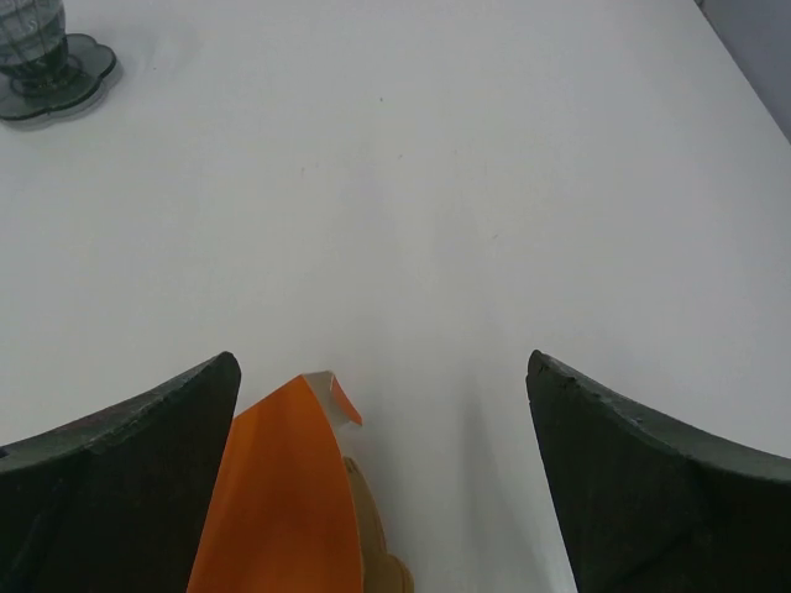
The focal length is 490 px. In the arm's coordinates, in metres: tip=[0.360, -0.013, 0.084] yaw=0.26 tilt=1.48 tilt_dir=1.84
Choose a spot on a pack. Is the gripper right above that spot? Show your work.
Pack: pixel (284, 494)
Spot straight below the gripper: (395, 439)
Gap right in the image ≈ -0.028 m
Gap up in the image ≈ -0.035 m
Image right, in the arm's axes = (cos(yaw), sin(yaw)) = (cos(0.26), sin(0.26)) = (0.966, 0.257)
Image up, in the arm's axes = (-sin(yaw), cos(yaw)) = (-0.257, 0.966)
Move = gap right × image right + gap up × image up = -0.028 × (0.966, 0.257) + (-0.035) × (-0.257, 0.966) = (-0.018, -0.041) m
New position = tip + move = (0.360, -0.013) + (-0.018, -0.041) = (0.342, -0.054) m
Distance to move = √((-0.018)² + (-0.041)²) = 0.045 m
Lined up (within 0.02 m)? 0.045 ≥ 0.02, so no
